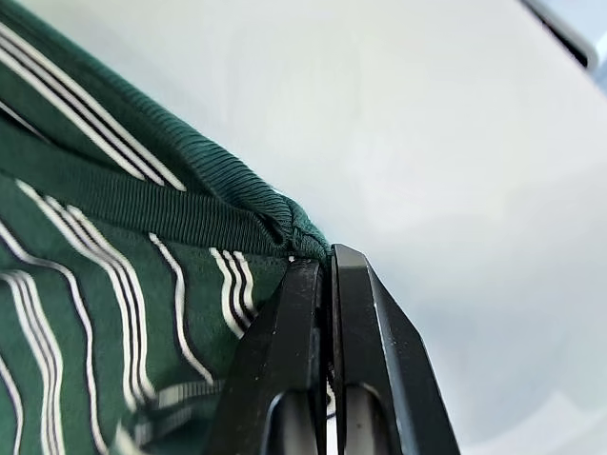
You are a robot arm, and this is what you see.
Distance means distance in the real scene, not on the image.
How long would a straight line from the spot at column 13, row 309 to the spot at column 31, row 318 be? approximately 8 millimetres
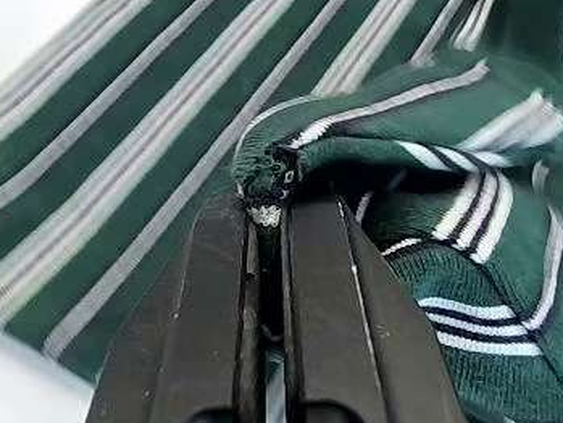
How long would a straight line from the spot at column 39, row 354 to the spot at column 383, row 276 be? approximately 114 millimetres
